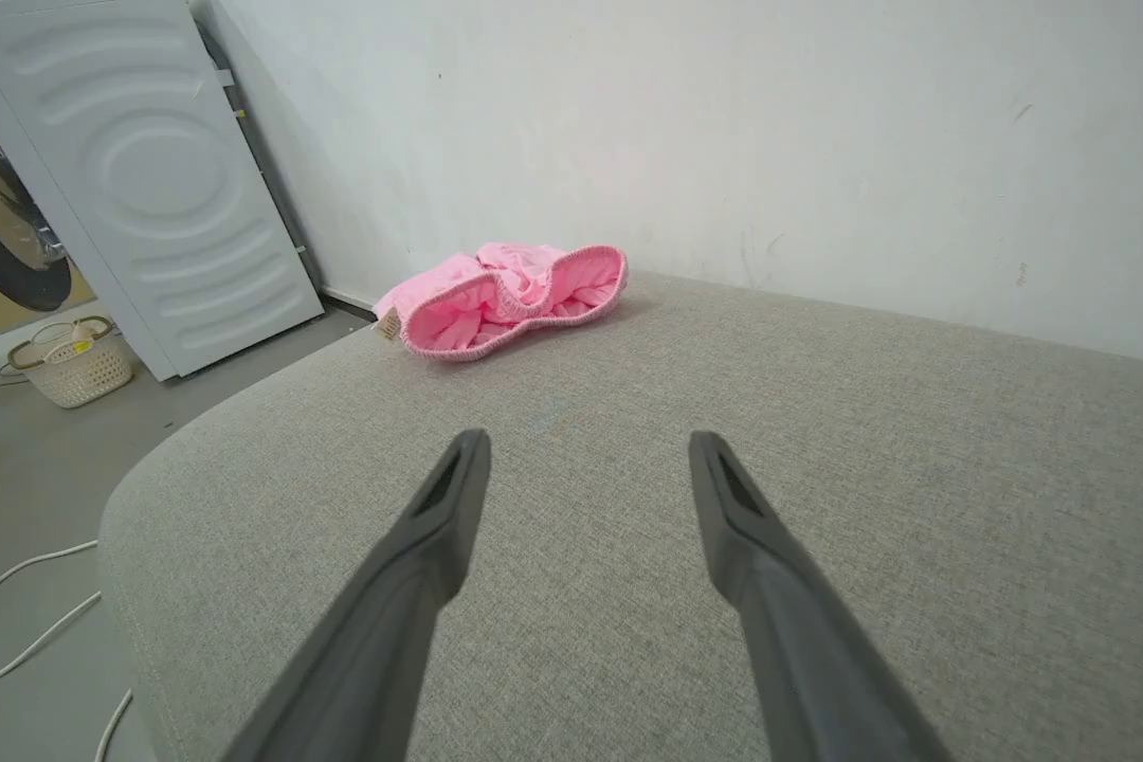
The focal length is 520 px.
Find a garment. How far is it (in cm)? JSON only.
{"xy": [479, 297], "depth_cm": 40.2}
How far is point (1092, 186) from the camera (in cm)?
37.6
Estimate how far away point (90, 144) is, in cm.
121.3
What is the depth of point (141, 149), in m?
1.282
